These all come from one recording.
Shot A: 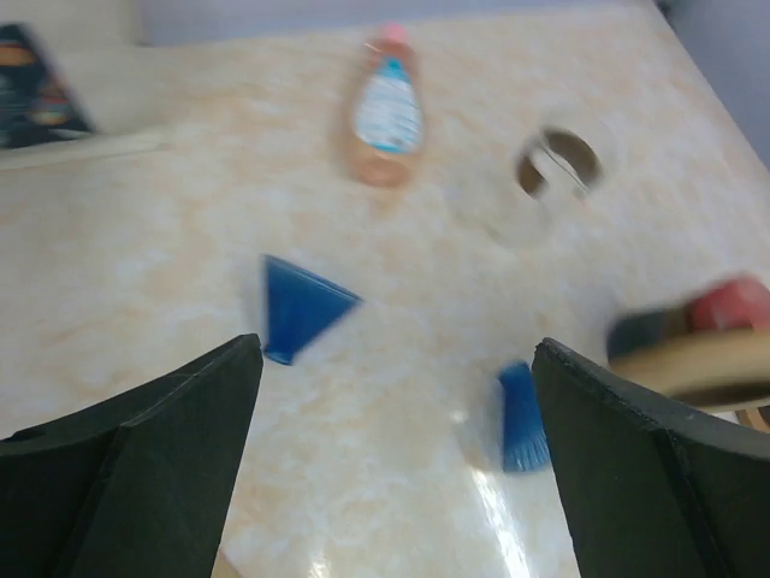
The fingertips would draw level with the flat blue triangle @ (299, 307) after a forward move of 18.9 centimeters.
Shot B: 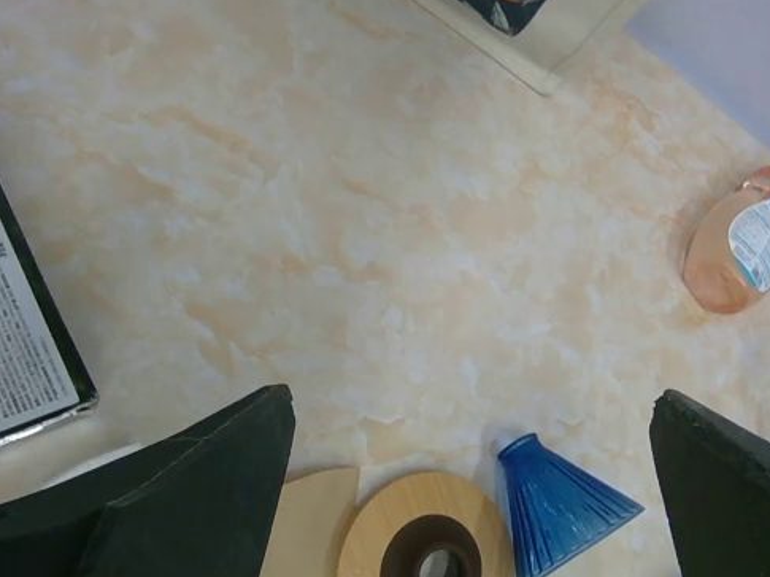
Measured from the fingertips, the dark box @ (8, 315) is 24.1 centimeters away.
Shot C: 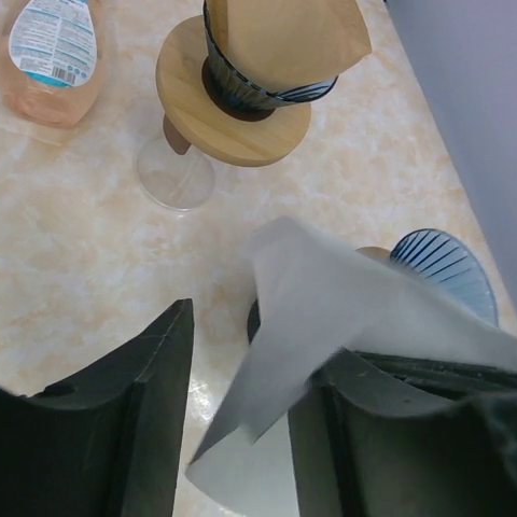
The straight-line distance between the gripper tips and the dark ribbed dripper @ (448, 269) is 20.2 centimeters.
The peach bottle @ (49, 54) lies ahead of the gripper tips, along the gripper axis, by 27.1 centimeters.
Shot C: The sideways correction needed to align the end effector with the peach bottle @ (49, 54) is 15.6 centimeters left.
